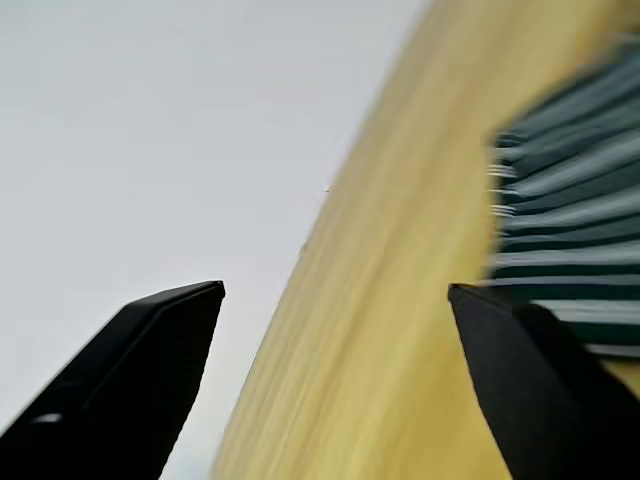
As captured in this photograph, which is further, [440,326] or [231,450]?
[231,450]

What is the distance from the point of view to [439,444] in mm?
220

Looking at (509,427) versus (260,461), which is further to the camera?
(260,461)

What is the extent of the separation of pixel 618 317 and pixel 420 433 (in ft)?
0.512

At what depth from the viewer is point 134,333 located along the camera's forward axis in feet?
0.198

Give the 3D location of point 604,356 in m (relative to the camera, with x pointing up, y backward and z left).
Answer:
(-0.051, -0.159, -0.148)

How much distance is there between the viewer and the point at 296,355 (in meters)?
0.570

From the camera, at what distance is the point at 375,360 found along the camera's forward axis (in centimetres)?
33.9

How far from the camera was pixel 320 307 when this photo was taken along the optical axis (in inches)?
22.21

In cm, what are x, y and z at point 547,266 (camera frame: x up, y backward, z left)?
(-0.5, -21.7, -15.9)

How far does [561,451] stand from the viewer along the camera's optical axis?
0.051 metres

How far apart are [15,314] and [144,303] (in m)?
0.958

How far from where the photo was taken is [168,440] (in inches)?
2.67

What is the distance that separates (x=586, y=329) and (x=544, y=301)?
0.116ft

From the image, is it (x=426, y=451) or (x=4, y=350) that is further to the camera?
(x=4, y=350)

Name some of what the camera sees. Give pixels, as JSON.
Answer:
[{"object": "plain white wall", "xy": [150, 119]}]

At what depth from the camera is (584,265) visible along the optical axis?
19.4 cm

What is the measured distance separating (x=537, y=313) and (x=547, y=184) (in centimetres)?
23.7
